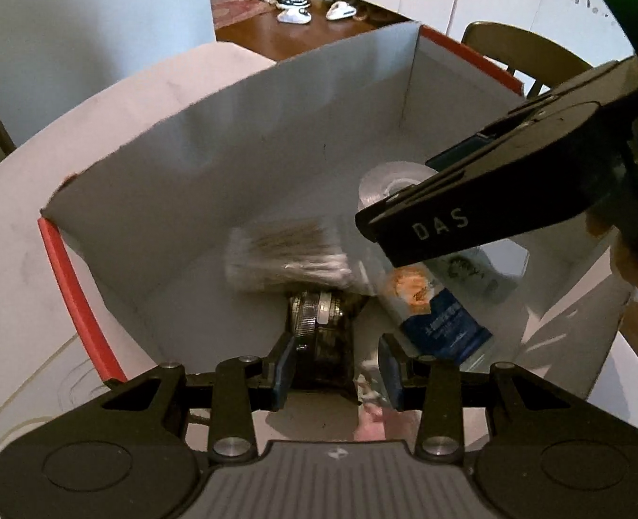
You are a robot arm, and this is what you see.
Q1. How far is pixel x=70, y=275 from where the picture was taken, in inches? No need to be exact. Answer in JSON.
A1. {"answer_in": 5}

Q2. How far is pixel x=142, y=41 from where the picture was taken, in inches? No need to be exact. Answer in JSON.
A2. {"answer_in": 32}

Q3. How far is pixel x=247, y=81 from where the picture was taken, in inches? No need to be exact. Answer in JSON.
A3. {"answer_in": 7}

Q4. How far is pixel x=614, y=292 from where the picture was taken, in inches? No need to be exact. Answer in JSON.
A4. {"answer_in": 5}

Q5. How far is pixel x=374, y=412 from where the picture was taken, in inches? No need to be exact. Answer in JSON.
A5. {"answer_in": 6}

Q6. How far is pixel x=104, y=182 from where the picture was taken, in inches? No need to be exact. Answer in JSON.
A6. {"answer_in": 6}

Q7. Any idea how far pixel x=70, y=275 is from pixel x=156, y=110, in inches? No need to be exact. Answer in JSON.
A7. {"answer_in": 11}

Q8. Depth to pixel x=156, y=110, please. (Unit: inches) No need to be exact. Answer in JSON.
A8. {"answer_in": 13}

